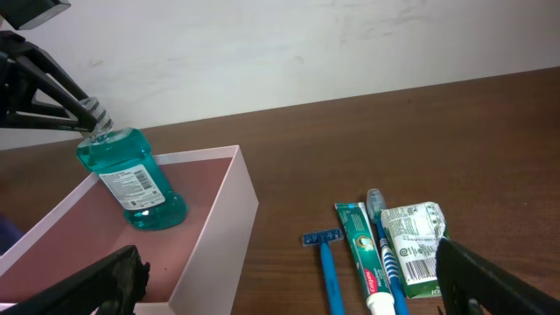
### If I stand where the camera is, which way do I move my hand to go from the teal bottle near (114, 153) to the toothpaste tube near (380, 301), right or left?
Right

### Does a rightward nudge carry the toothpaste tube toward the centre or away from the centre of the image?
Away from the centre

### From which side should air be blown at the teal bottle near (114, 153) to move it away from the photo's middle, right or left?
Right

